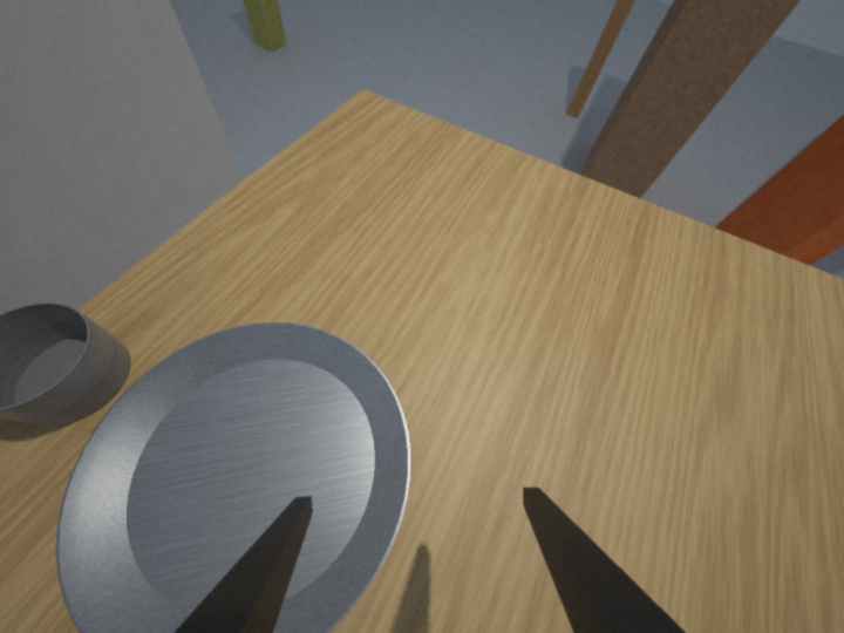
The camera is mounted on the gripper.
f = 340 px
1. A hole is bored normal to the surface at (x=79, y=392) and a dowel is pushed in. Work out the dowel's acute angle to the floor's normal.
Around 89 degrees.
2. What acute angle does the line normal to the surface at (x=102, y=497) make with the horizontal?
Around 53 degrees.
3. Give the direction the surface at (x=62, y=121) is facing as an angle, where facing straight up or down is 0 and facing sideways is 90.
Around 90 degrees.
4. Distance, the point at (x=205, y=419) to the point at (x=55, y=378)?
Around 4 inches.
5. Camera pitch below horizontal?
Around 60 degrees.
